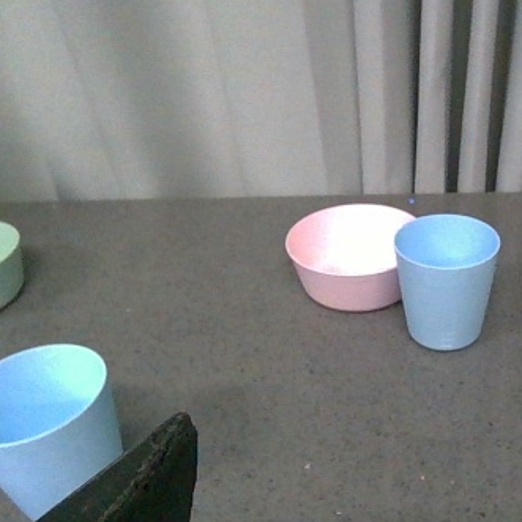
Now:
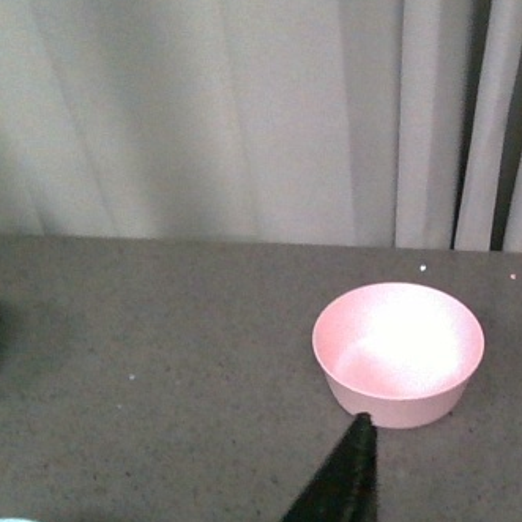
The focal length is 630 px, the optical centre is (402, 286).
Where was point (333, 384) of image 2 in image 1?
[302, 273]
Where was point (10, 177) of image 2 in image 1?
[31, 151]
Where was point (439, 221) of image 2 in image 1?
[399, 169]
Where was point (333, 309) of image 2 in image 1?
[302, 224]
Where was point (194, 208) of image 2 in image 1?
[189, 171]
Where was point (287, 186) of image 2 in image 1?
[267, 144]
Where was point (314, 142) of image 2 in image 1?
[287, 102]
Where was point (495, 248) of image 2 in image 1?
[451, 190]
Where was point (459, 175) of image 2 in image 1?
[413, 126]
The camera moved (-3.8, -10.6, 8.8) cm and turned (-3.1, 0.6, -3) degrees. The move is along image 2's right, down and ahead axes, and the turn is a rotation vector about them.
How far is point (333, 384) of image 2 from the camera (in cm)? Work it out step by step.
Match in image 1: (302, 273)
Lens distortion: small
Corrected for the turn = (302, 273) rotated by (3.1, -0.6, 3) degrees = (297, 233)
Disparity in y = 233 - 384 = -151 px
Pixels from centre = 233 - 286 = -53 px
Depth = (focal length × move down - pixels from centre × move ahead) / disparity = (630 × (-10.6) - (-53) × 8.8) / (-151) = (-6678 - (-466.4)) / (-151) = -6211.6 / (-151) = 41.1 cm
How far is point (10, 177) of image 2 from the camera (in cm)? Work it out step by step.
Match in image 1: (31, 151)
Lens distortion: too large to triangulate
Depth ≈ 59.3 cm
